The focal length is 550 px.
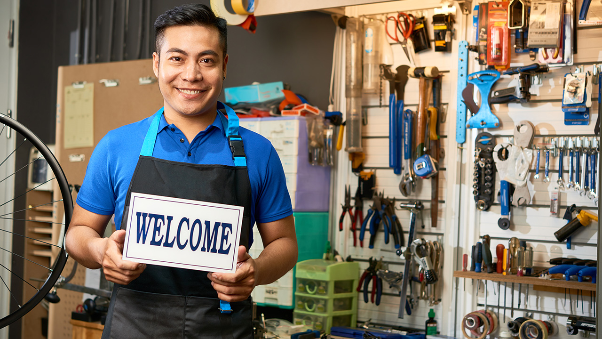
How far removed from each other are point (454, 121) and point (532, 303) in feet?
4.27

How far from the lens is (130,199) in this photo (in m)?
1.43

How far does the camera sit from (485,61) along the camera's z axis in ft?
12.1

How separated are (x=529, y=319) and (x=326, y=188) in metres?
1.64

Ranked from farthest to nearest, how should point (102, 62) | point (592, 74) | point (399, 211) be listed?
1. point (102, 62)
2. point (399, 211)
3. point (592, 74)

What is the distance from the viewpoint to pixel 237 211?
148cm

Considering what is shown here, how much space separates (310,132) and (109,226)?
171cm

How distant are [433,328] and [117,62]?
3201mm

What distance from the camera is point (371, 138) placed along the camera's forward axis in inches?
164

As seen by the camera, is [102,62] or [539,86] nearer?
[539,86]

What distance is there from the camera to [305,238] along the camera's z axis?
4020mm

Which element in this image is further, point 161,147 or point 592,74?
point 592,74

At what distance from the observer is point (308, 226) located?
4.04 meters

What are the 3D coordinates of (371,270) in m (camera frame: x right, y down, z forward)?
(0.50, 0.71, 3.95)

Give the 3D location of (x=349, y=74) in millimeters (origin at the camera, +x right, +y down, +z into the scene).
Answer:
(359, -710, 4129)

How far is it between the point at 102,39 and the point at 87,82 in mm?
886

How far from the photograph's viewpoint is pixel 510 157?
355 cm

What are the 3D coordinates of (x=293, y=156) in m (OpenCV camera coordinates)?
(-0.05, -0.09, 3.91)

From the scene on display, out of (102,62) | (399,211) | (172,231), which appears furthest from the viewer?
(102,62)

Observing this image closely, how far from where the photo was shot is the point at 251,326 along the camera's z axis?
5.57ft

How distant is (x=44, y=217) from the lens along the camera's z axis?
16.7 ft

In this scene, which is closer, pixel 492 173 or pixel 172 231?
pixel 172 231

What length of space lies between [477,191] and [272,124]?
1485mm
